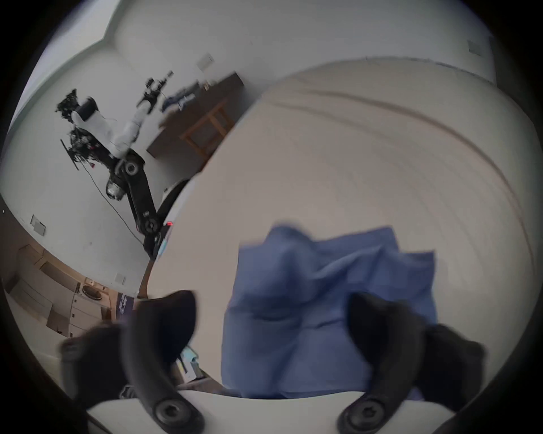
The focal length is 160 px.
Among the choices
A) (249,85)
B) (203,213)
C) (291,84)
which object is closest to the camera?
(203,213)

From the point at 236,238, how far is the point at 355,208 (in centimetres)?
20.1

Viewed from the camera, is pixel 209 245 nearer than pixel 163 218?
Yes

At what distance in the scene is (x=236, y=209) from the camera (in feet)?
1.069

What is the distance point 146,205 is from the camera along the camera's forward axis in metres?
0.781

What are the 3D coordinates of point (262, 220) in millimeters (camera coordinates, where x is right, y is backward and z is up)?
(-16, -274, -5)

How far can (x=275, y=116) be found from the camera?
496 mm

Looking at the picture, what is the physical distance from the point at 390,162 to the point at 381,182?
0.049m

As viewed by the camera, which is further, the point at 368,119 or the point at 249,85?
the point at 249,85

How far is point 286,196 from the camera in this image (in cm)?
27.6

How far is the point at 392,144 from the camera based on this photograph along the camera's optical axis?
216 millimetres

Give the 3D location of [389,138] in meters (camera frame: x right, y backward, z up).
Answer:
(0.221, -0.225, 0.149)

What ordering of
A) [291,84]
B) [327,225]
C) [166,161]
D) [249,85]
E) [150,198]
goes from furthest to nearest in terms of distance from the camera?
[166,161]
[249,85]
[150,198]
[291,84]
[327,225]

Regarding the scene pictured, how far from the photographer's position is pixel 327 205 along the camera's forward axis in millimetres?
227

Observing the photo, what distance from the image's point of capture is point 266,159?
0.367m

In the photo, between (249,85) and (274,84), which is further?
(249,85)

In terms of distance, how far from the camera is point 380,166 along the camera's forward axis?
21.2cm

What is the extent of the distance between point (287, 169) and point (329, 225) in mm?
155

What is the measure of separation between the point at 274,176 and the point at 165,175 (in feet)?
5.177

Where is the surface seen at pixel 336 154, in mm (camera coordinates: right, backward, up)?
(120, -268, 118)

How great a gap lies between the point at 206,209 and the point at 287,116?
1.250 feet

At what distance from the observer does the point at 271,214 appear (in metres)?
0.271

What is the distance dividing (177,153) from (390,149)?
70.84 inches
